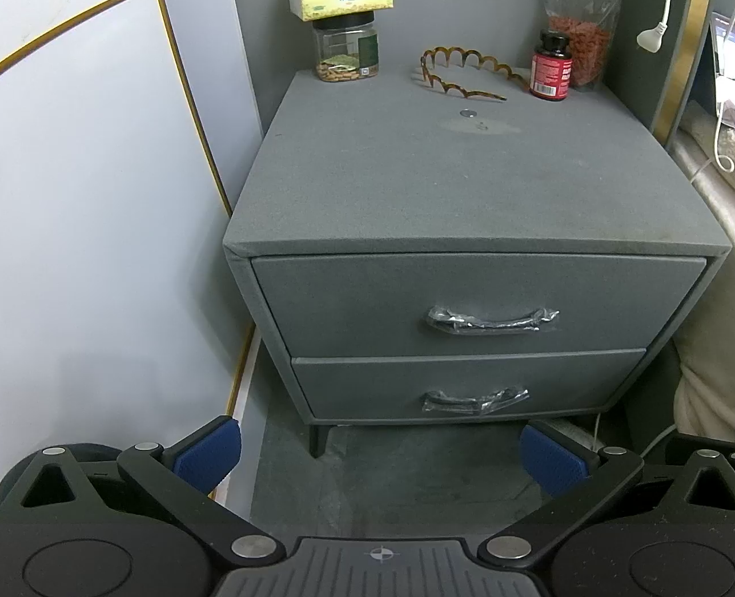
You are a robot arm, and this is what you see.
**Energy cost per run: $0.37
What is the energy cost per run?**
$0.37

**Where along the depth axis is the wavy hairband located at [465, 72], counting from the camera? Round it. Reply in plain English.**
Around 63 centimetres.

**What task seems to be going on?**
unclear; the gripper is empty, facing a nightstand

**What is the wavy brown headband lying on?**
the grey nightstand

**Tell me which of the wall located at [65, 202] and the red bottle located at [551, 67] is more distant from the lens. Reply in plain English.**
The red bottle is further away.

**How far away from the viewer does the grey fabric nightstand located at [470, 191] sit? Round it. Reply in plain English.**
42 centimetres, roughly.

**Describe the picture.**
An open gripper with blue pads faces a grey two-drawer nightstand with a headband, a small red bottle, a clear jar and a bag of reddish bits on top.

